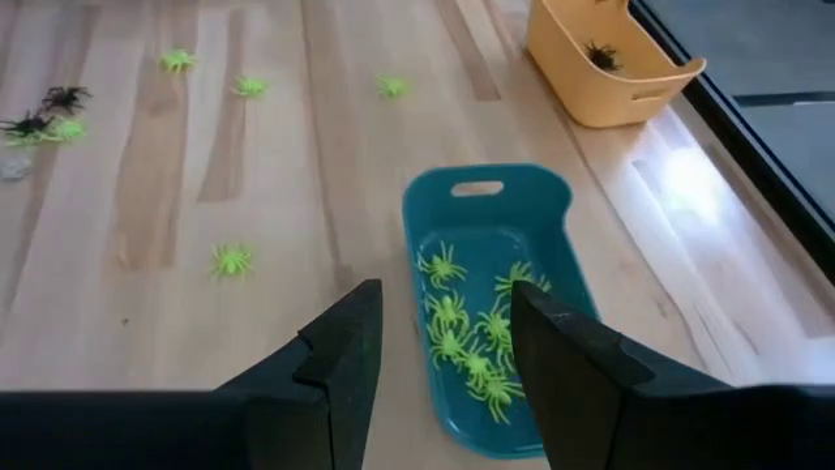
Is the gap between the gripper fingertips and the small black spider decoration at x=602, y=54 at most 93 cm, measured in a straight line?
Yes
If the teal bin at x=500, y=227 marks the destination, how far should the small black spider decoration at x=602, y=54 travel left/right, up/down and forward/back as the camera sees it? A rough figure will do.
13 cm to the left, 17 cm down, 13 cm back
